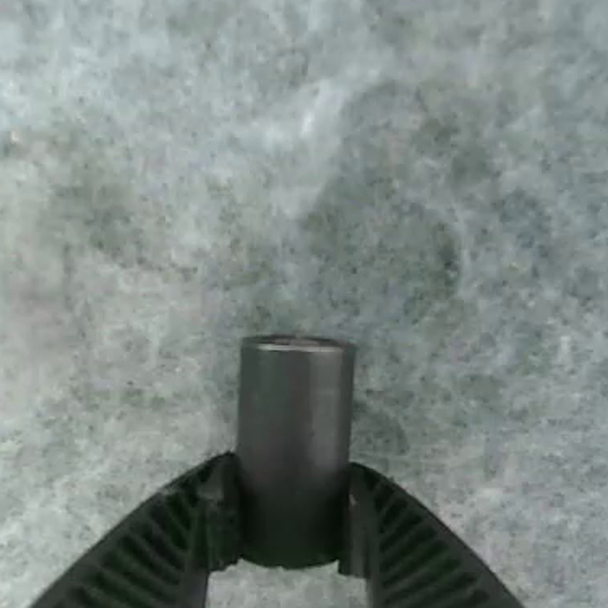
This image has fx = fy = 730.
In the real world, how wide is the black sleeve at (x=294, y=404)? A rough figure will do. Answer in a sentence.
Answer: It's about 18 millimetres across.
